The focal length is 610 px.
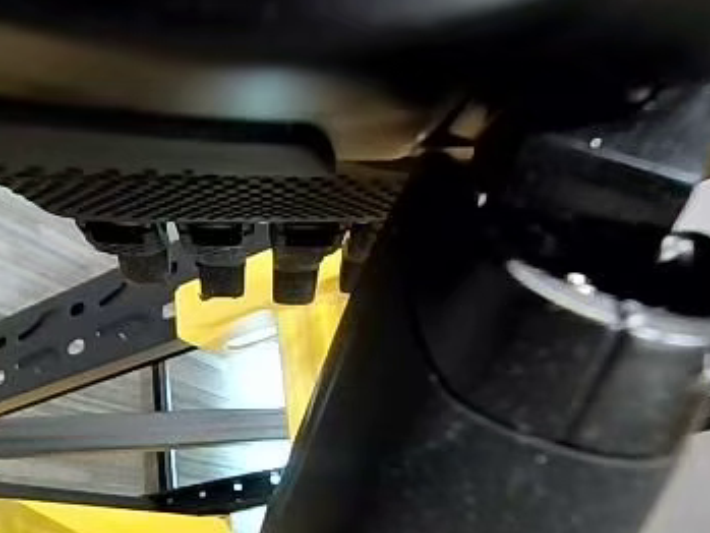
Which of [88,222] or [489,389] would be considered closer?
[489,389]

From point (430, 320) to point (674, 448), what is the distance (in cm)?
2.8

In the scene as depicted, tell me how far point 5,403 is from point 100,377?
0.197ft

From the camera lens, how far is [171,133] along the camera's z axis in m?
0.06

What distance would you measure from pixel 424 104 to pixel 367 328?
27 millimetres

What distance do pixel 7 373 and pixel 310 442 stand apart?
27.4 cm

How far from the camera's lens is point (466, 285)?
62 millimetres

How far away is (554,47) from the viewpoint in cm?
5.2

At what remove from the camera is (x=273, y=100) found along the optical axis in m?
0.05

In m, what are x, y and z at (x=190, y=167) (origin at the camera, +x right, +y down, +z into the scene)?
(-0.018, -0.011, 0.066)

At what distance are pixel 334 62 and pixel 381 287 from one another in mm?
28

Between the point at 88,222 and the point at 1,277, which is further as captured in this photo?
the point at 1,277

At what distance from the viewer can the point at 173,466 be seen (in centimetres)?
80.0

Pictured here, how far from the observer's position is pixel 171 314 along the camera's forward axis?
260 mm

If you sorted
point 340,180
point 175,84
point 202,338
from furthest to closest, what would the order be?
point 202,338, point 340,180, point 175,84

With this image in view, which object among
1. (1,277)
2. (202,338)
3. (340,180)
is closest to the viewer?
(340,180)

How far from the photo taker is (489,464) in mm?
64

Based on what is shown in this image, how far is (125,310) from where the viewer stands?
0.27m

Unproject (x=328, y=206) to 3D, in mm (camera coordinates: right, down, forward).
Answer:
(-4, -8, 86)

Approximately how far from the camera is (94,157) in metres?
0.06

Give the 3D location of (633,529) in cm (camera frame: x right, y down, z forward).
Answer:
(3.0, 2.9, 6.9)
